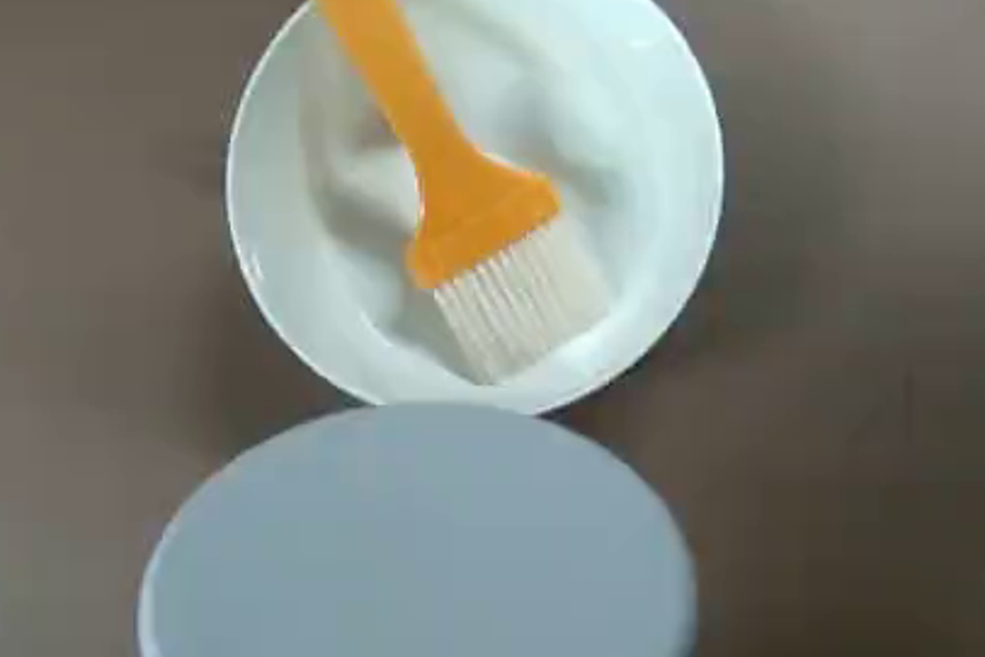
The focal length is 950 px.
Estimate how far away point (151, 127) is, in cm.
27.5
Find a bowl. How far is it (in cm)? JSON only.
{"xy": [566, 69], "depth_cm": 23.9}
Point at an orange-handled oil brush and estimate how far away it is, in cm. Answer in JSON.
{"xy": [517, 284], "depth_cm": 25.1}
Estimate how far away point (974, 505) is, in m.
0.26
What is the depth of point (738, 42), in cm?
26.5
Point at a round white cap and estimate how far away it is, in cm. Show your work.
Location: (413, 624)
Endpoints: (144, 653), (690, 653)
Size in pixels = 690 − 144 = 546 px
True size ≈ 5.2 cm
Depth = focal length × true size / size in pixels = 950 × 5.2 / 546 = 9.0 cm
